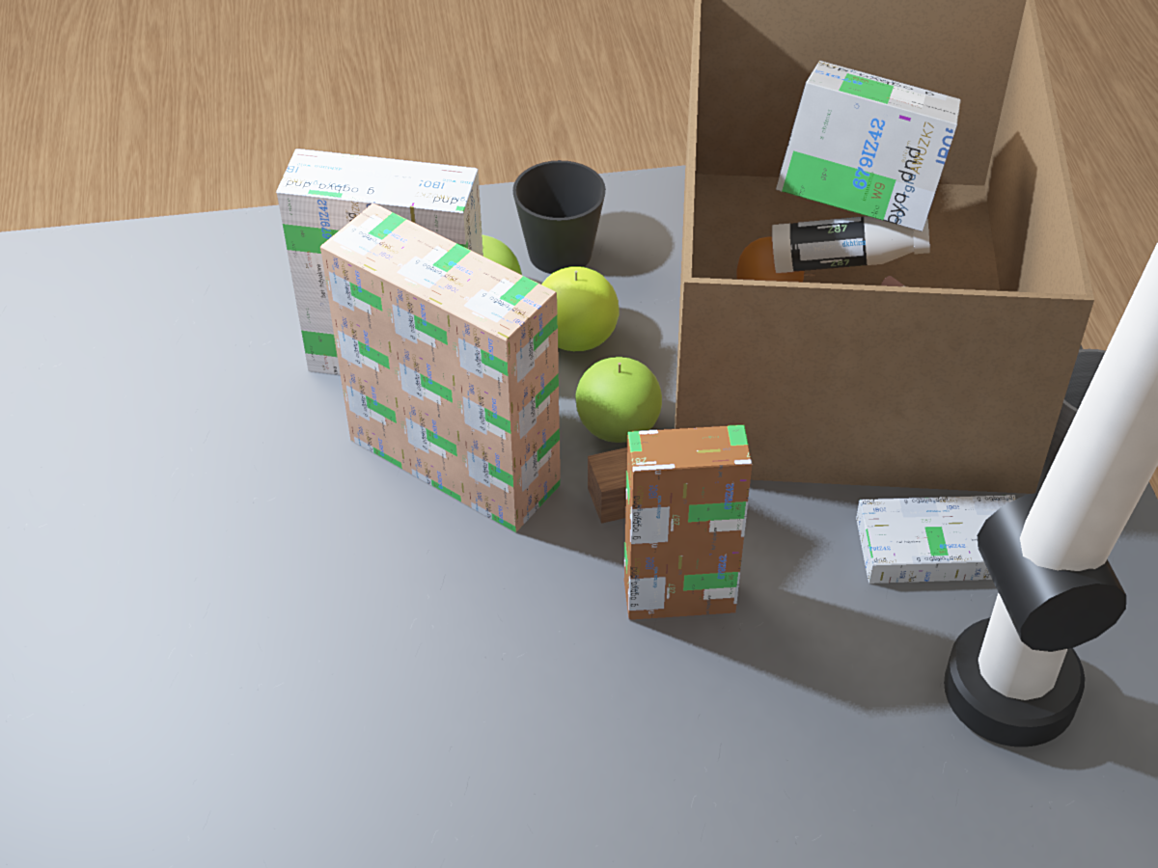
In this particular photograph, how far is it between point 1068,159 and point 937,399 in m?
1.530

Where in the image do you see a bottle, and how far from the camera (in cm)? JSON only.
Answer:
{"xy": [843, 243], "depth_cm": 143.9}

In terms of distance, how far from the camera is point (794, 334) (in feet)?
4.182

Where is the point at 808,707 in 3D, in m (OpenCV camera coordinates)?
(0.171, 0.204, 1.253)

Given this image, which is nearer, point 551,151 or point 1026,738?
point 1026,738

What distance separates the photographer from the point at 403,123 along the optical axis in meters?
2.769

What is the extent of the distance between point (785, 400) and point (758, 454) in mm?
68

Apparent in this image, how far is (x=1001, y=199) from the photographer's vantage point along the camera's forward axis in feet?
5.143

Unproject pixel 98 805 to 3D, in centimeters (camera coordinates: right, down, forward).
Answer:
(-34.3, 26.6, 119.9)

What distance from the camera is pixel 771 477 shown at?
1.399 metres

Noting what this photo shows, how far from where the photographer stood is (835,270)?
5.157ft

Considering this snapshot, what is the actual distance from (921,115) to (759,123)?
0.261 metres

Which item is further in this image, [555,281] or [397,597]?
[555,281]

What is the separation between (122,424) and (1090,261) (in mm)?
1616

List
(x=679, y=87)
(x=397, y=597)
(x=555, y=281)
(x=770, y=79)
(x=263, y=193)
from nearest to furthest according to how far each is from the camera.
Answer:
(x=397, y=597)
(x=555, y=281)
(x=770, y=79)
(x=263, y=193)
(x=679, y=87)

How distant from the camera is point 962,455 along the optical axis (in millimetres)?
1363

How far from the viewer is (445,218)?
52.26 inches

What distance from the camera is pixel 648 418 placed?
1.397 metres
